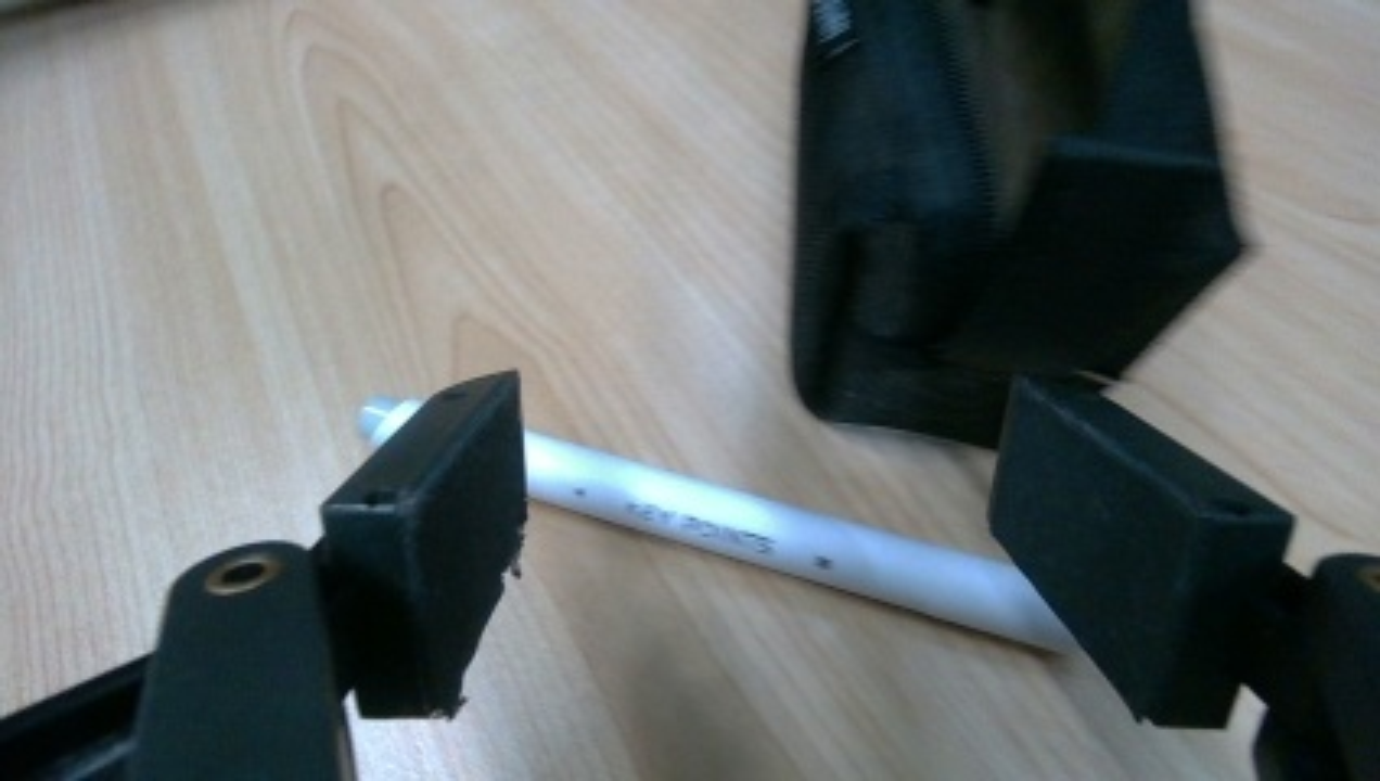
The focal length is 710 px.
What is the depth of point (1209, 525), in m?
0.064
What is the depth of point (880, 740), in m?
0.121
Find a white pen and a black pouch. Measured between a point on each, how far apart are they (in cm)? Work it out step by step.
White pen: at (961, 587), depth ≈ 12.6 cm
Black pouch: at (1017, 235), depth ≈ 8.8 cm
Difference across the image ≈ 5.5 cm
Depth difference = 12.6 - 8.8 = 3.8 cm
Distance = √(difference across the image² + depth difference²) = √(5.5² + 3.8²) = 6.7 cm
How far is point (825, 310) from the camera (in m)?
0.129
